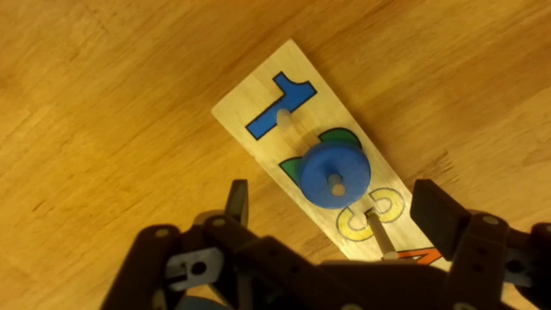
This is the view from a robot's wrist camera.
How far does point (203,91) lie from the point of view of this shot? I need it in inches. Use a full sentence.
Point (203,91) lies at roughly 6.5 inches from the camera.

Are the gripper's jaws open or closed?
The gripper's jaws are open.

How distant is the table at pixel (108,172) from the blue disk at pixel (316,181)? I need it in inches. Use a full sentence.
The blue disk at pixel (316,181) and the table at pixel (108,172) are 4.7 inches apart.

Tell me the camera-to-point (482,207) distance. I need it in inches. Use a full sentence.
The distance from the camera to point (482,207) is 7.6 inches.

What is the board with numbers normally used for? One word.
Counting

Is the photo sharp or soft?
The photo looks somewhat soft and slightly blurry.

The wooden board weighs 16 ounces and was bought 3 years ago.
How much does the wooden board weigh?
16 ounces

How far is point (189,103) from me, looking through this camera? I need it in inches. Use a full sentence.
Point (189,103) lies at roughly 6.5 inches from the camera.

